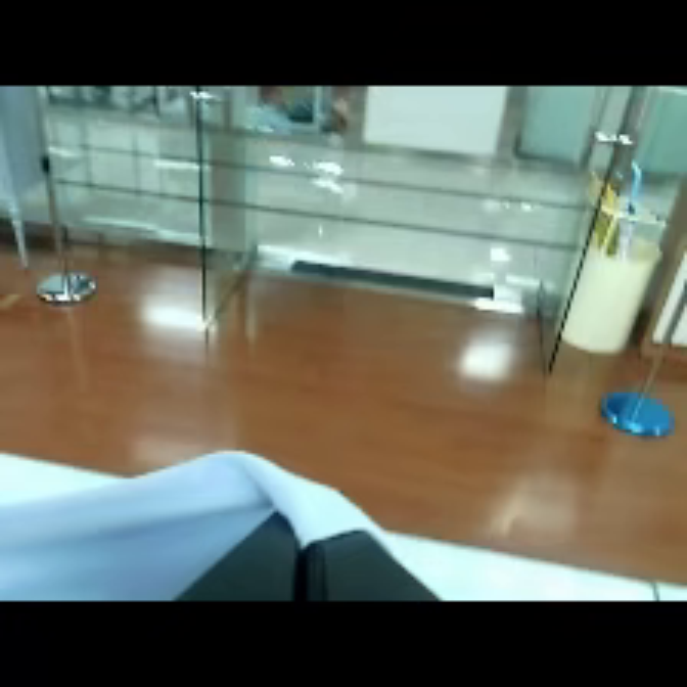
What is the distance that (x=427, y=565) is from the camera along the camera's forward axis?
895 millimetres

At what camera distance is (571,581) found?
0.885 metres

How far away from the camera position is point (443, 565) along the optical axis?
896 millimetres

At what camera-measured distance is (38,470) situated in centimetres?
100.6

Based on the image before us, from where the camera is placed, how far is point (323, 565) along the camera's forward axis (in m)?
0.155

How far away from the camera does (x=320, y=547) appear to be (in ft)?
0.533

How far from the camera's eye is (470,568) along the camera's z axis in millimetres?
892

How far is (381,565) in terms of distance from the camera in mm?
147
